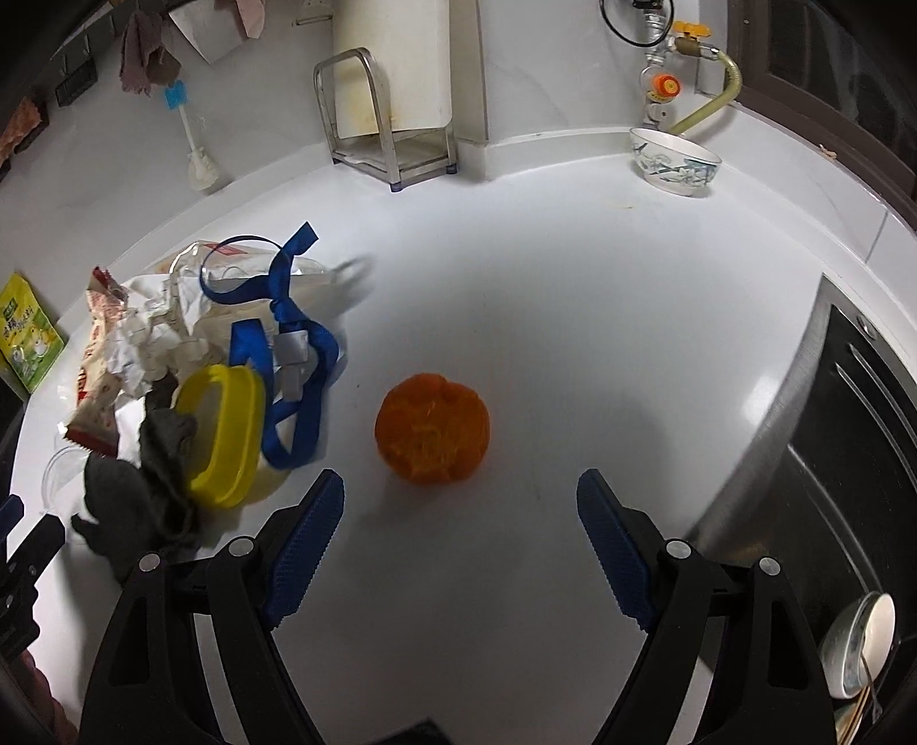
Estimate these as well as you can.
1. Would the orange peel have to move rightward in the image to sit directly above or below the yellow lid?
No
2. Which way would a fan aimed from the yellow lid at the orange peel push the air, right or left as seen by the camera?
Right
